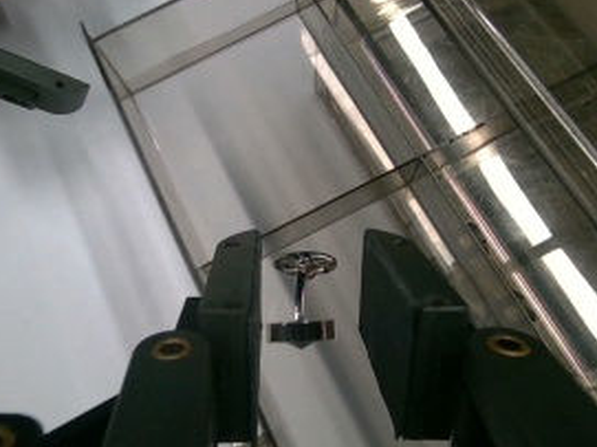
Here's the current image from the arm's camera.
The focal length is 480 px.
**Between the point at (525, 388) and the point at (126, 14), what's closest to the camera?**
the point at (525, 388)

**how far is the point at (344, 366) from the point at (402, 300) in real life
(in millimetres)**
125 mm

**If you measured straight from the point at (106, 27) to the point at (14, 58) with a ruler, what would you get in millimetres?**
85 mm

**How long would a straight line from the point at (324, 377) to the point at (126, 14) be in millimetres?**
213 mm

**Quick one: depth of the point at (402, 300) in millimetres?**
78 mm

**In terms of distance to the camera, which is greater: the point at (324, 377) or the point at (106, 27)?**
the point at (106, 27)

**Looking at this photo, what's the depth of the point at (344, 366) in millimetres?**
194 mm

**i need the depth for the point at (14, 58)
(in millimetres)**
180 mm

